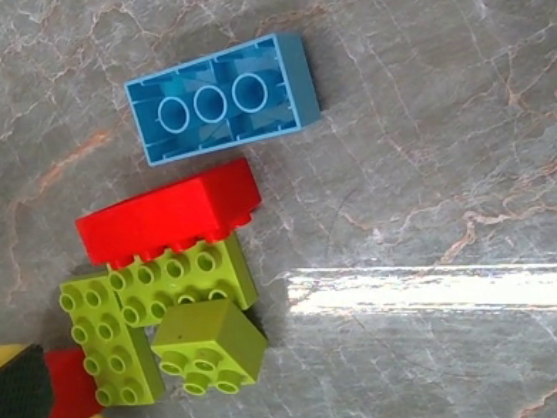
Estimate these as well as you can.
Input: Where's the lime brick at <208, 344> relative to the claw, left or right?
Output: left
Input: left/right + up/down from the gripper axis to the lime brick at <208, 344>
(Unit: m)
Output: 0.042 left, 0.077 down
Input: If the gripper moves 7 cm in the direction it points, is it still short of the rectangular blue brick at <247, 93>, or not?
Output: Yes
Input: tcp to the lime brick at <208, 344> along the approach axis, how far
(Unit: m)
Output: 0.085
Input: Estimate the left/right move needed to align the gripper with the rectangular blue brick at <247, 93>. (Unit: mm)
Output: 25 left
